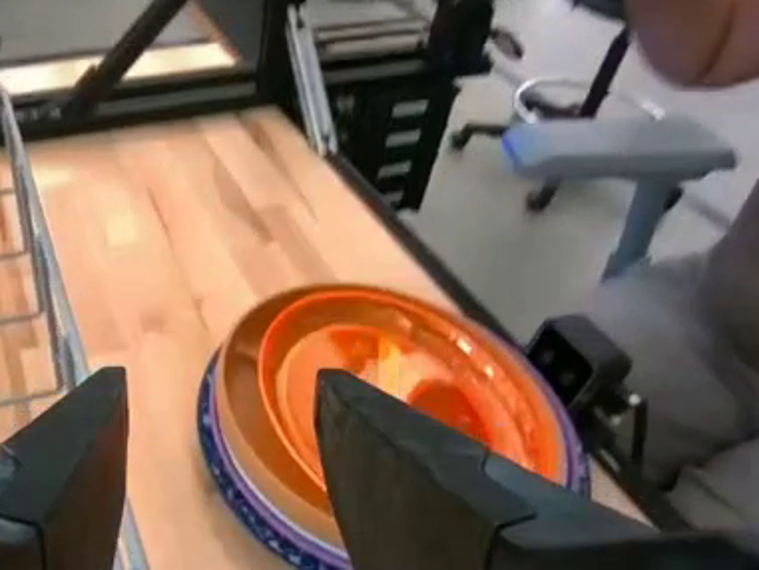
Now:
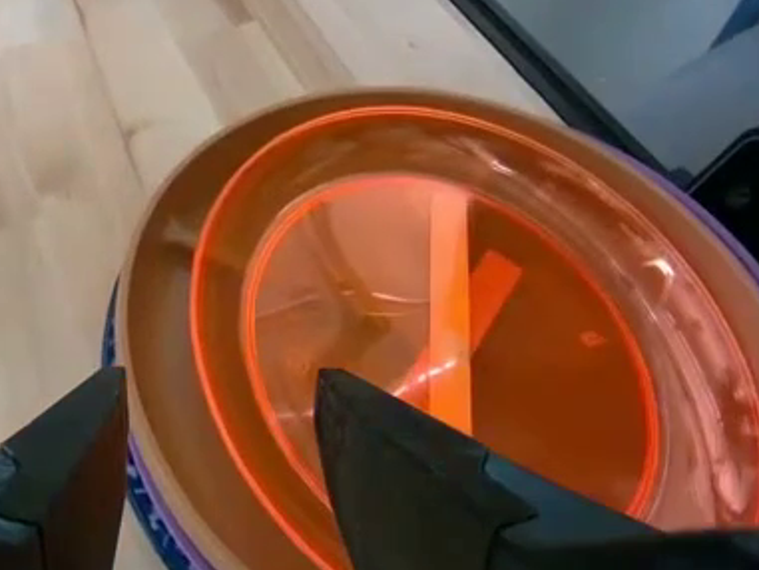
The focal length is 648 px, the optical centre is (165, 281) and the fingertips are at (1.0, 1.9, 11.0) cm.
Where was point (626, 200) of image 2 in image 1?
[483, 349]
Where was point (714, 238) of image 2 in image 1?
[530, 375]
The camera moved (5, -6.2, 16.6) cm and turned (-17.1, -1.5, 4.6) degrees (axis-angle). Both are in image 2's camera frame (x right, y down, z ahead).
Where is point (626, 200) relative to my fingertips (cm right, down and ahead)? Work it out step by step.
Same point in image 1: (483, 349)
Lens distortion: small
Corrected for the turn = (483, 349) rotated by (17.1, 1.5, -4.6) degrees = (508, 126)
Disparity in x = 508 - 626 = -118 px
Pixels from centre = 508 - 165 = 343 px
Depth = (focal length * move right - pixels from centre * move ahead) / disparity = (648 * 5 - 343 * 16.6) / (-118) = (3240 - 5693.8) / (-118) = -2453.8 / (-118) = 20.8 cm
Right of the camera: about 15.0 cm
Down from the camera: about -2.7 cm
From the fingertips = (right, down, depth) - fingertips = (15.0, -2.7, 20.8) - (1.0, 1.9, 11.0) = (14.0, -4.6, 9.8) cm
Between the fingers? no
